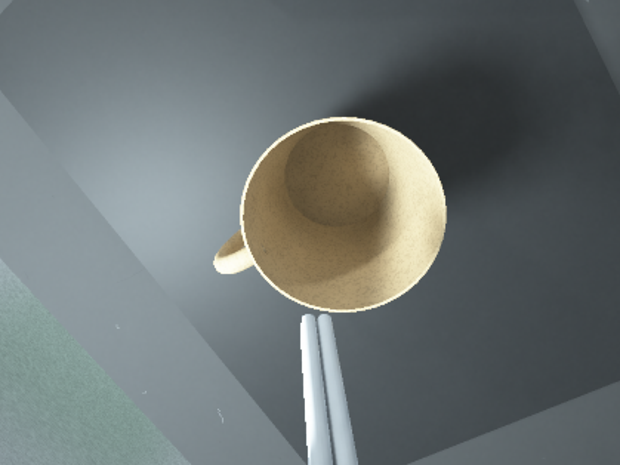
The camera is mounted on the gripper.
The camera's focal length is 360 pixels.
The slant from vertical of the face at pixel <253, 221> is 2 degrees.
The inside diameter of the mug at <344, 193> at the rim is 8.3 centimeters.
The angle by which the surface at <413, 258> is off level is 88 degrees.
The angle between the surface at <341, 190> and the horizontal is 0 degrees.
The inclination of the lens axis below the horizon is 70 degrees.
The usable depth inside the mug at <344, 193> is 10.1 centimeters.
